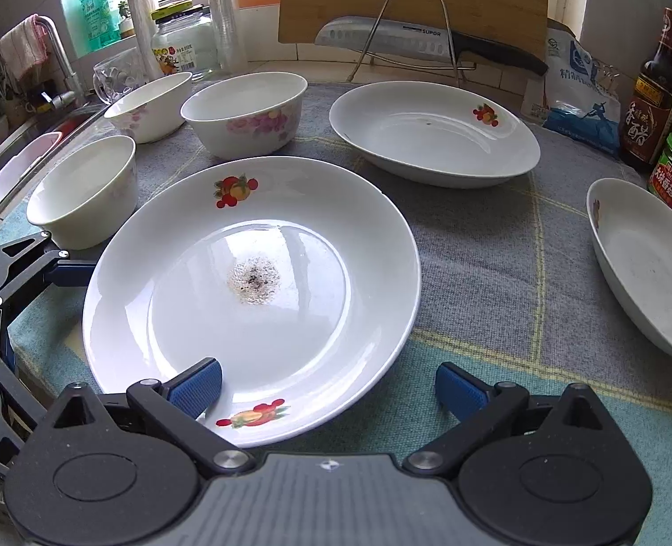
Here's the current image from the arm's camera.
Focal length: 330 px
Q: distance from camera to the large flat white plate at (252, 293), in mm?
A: 177 mm
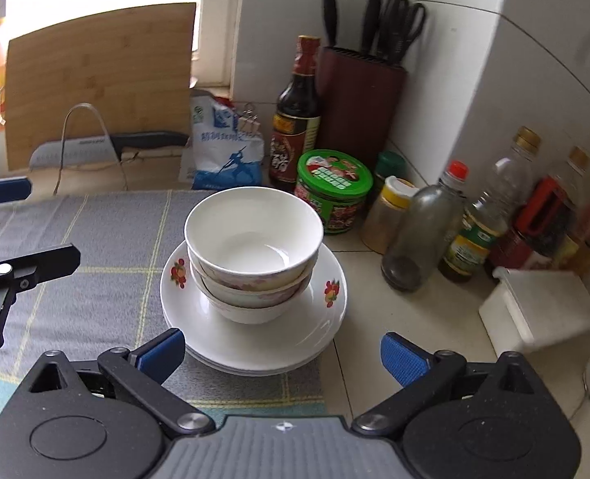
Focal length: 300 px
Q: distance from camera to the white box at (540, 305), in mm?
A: 292 mm
